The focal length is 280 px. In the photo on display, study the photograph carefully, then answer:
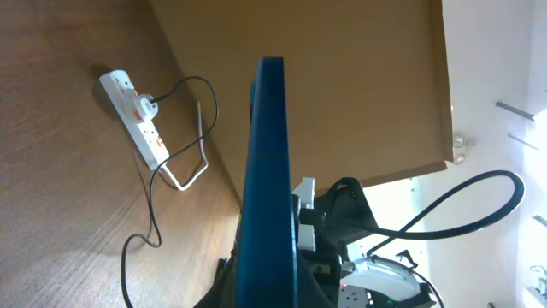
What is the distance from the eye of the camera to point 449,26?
2293 mm

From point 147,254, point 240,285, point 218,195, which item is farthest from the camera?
point 218,195

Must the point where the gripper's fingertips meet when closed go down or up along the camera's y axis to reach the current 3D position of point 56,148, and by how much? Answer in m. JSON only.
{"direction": "up", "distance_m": 0.042}

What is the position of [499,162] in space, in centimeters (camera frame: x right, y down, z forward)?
(223.3, 8.4, 272.1)

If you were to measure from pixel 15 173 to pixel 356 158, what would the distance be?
34.64 inches

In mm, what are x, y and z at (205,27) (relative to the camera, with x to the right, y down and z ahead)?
(-209, -386, 842)

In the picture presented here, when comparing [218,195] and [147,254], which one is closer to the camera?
[147,254]

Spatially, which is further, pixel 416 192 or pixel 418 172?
pixel 416 192

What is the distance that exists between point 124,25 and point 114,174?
382 millimetres

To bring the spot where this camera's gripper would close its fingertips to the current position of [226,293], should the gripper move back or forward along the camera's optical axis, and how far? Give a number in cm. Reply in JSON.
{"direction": "back", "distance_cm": 3.3}

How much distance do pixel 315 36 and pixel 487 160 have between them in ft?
9.169

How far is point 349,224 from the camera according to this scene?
0.299 meters

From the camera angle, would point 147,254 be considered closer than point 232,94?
Yes

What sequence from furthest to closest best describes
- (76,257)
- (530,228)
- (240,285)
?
(530,228) → (76,257) → (240,285)

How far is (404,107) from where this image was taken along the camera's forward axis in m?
0.887

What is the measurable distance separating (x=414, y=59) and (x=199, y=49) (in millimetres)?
659

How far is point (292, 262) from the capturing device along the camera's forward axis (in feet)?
0.219

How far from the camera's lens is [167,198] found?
612 mm

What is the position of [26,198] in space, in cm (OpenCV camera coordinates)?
(-29.4, 5.2, 32.7)

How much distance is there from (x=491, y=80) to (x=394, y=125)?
222.6cm

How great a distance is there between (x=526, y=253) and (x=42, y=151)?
411.7cm

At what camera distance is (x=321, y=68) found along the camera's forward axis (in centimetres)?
85.5

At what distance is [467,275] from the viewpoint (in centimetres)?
323.9

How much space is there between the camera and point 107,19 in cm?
58.3

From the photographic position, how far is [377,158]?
96.8 cm

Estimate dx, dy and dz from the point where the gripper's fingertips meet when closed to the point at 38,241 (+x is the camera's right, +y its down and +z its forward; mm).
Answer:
(-278, 69, 230)

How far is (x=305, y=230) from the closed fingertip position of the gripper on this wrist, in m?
0.147
